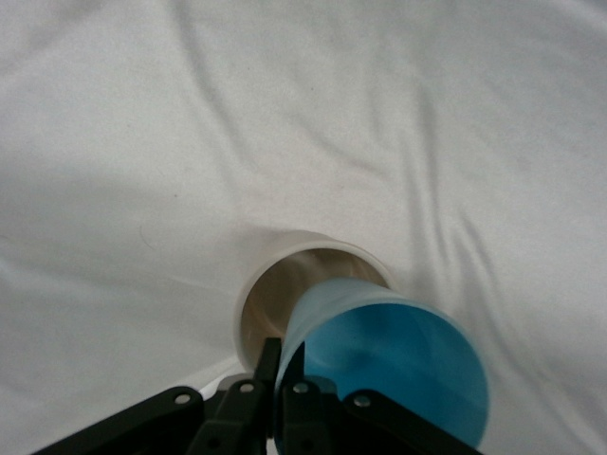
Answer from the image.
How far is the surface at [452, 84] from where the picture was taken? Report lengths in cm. about 27.7cm
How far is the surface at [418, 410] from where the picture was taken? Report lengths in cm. about 16.1cm
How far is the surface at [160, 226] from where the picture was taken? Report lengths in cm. about 26.4cm
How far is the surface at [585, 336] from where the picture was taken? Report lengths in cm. about 31.0cm
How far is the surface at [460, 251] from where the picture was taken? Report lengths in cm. about 29.1cm
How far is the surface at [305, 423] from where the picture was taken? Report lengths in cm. about 9.4cm
